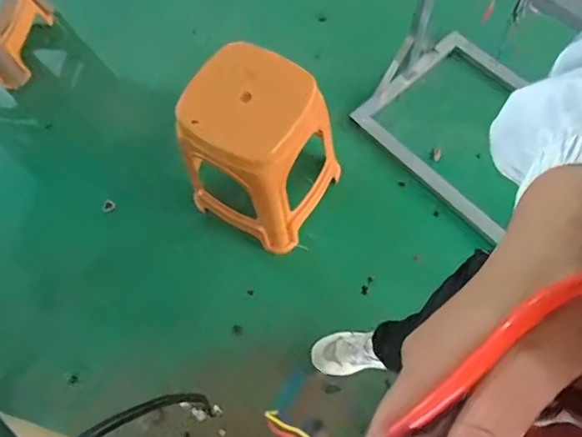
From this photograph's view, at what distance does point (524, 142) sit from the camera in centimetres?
26.7

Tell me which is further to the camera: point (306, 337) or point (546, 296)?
point (306, 337)

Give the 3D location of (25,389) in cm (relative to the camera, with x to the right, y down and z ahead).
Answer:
(-78.9, 50.7, 141.9)

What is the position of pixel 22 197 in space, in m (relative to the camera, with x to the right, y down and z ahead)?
(-0.805, -0.064, 1.435)

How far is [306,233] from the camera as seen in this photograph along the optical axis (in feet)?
4.64

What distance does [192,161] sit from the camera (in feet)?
3.90

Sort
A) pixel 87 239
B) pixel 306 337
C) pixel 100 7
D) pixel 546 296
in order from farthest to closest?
pixel 100 7
pixel 87 239
pixel 306 337
pixel 546 296

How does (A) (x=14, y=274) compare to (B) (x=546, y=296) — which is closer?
(B) (x=546, y=296)

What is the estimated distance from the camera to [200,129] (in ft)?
3.36

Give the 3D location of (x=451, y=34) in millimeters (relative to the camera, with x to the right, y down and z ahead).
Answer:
(513, -588, 1528)

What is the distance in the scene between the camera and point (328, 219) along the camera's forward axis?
1.40 meters

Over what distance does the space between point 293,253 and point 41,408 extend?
0.89 m

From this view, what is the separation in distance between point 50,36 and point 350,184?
3.872ft

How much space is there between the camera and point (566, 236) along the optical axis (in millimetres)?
207

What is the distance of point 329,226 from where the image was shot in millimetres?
1402

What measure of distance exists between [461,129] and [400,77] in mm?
253

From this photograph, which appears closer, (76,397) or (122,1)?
(76,397)

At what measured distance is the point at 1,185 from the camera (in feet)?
4.66

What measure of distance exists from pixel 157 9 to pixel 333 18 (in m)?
0.63

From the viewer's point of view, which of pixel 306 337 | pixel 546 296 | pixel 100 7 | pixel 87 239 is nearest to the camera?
pixel 546 296

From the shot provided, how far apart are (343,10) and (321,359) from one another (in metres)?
1.16

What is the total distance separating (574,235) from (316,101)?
3.053 feet

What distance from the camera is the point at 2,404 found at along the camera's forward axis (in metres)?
1.39
